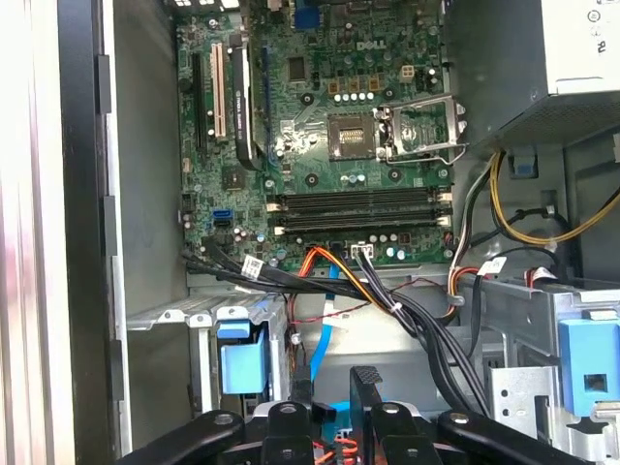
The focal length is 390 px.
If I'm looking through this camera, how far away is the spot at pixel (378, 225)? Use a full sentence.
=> Relative to the camera, the spot at pixel (378, 225) sits at a depth of 332 mm.
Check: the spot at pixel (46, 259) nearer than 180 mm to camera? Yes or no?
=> no
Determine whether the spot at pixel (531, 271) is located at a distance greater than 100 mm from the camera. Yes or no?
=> yes
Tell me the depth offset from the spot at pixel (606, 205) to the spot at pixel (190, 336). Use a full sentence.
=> The depth gap between the spot at pixel (606, 205) and the farther spot at pixel (190, 336) is 83 mm.
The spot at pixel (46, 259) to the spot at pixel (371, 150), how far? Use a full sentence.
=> The spot at pixel (46, 259) and the spot at pixel (371, 150) are 334 mm apart.
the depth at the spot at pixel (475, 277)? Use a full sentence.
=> The spot at pixel (475, 277) appears at a camera distance of 295 mm.
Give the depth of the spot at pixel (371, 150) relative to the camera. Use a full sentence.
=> The scene depth at the spot at pixel (371, 150) is 345 mm.
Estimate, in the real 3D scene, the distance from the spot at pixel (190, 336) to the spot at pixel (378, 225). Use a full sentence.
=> The spot at pixel (378, 225) lies at a distance from the spot at pixel (190, 336) of about 204 mm.
